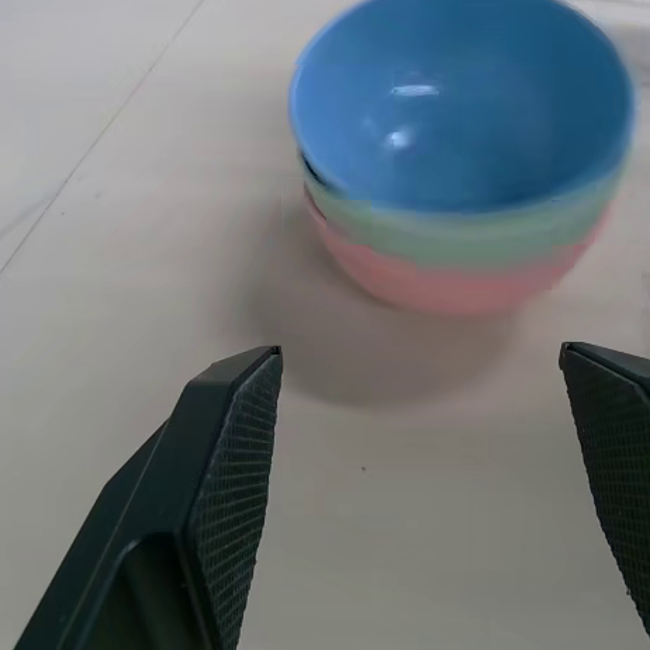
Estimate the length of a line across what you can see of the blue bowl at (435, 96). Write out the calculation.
True span ≈ 13.8 cm
Endpoints: (290, 96), (633, 96)
Apparent span = 633 − 290 = 343 px
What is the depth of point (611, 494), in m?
0.084
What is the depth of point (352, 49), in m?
0.252
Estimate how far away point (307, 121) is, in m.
0.232
